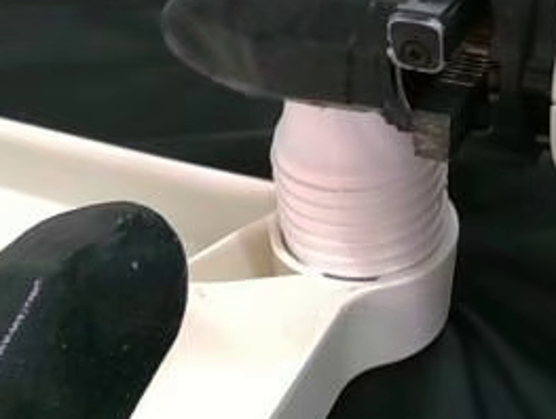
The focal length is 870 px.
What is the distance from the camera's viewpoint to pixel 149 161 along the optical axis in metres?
0.287

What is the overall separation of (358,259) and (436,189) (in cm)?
2.9

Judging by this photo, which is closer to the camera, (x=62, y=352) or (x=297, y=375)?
(x=62, y=352)

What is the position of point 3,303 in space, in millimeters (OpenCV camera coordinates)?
(-23, 8, 74)

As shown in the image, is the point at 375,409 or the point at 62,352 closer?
the point at 62,352

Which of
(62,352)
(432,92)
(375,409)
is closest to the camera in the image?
(62,352)

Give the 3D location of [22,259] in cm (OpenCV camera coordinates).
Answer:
(-2.3, 0.4, 8.0)

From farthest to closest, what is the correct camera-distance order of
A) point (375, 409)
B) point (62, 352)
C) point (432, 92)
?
point (375, 409) > point (432, 92) > point (62, 352)

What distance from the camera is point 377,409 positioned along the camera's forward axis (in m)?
0.249

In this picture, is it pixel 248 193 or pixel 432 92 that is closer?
pixel 432 92

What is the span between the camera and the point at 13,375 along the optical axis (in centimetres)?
6.7

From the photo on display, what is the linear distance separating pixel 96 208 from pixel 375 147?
127mm

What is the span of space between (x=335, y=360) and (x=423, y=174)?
58 mm

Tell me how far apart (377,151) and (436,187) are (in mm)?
27

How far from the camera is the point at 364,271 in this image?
23.9 centimetres

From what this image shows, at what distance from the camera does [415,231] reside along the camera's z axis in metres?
0.235

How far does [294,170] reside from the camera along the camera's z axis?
0.752ft

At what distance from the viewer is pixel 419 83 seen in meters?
0.179

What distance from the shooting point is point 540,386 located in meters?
0.247

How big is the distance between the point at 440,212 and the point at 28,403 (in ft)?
0.618

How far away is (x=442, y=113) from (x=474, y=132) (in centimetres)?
1.5

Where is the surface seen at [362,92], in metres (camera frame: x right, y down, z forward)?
(0.018, -0.025, 0.183)

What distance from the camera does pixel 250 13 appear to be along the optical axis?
0.191m
